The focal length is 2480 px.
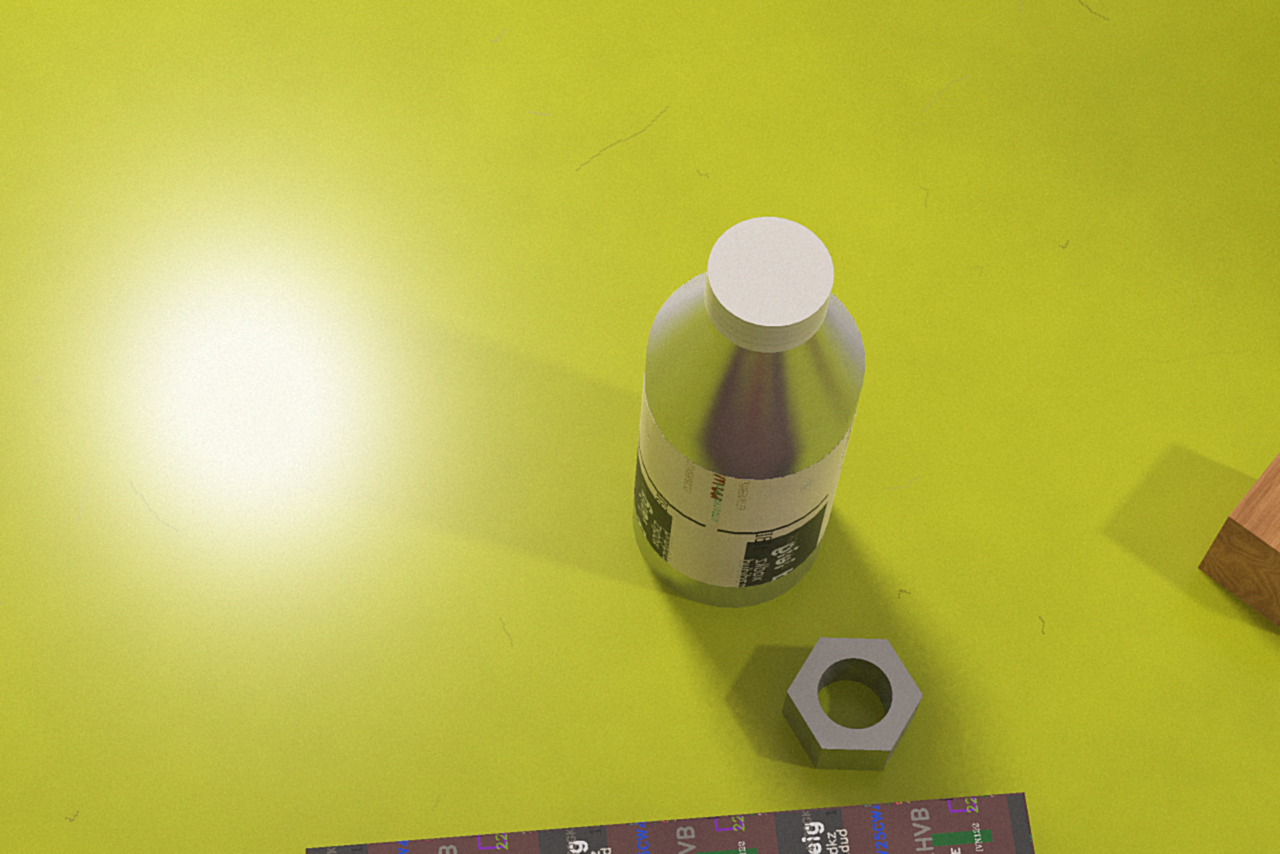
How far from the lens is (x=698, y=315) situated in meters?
0.606

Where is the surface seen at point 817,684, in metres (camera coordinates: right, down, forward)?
(0.048, 0.070, 0.674)

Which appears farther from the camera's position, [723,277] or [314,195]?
[314,195]

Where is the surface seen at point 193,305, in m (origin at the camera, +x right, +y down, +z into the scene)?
(-0.133, -0.036, 0.739)

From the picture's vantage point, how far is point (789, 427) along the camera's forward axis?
0.610 metres

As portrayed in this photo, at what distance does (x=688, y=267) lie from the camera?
751 millimetres

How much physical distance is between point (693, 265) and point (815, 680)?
14.4 centimetres

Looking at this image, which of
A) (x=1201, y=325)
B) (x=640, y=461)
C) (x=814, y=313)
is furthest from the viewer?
(x=1201, y=325)

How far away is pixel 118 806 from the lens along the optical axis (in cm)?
66.9

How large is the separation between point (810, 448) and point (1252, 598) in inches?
6.41

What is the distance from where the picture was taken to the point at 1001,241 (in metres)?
0.760

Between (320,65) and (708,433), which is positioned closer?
(708,433)

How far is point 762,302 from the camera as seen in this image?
58.4 cm

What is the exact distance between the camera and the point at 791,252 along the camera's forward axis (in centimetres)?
59.1

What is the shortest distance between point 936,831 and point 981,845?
12 mm

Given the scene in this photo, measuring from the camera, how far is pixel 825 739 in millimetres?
667

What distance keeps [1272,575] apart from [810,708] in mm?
135
